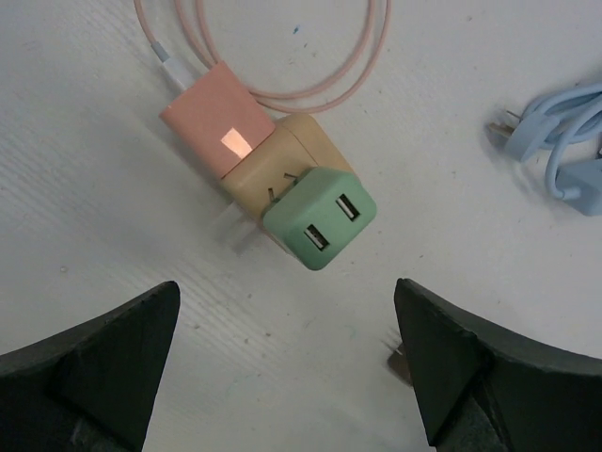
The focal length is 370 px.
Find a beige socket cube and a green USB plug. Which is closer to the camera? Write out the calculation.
Beige socket cube: at (288, 159), depth ≈ 18.3 cm
Green USB plug: at (320, 216), depth ≈ 14.7 cm
Depths: 14.7 < 18.3
Closer: green USB plug
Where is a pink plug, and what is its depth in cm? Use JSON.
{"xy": [218, 122], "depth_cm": 17.6}
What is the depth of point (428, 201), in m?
0.284
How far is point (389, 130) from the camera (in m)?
0.263
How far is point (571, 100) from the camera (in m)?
0.296
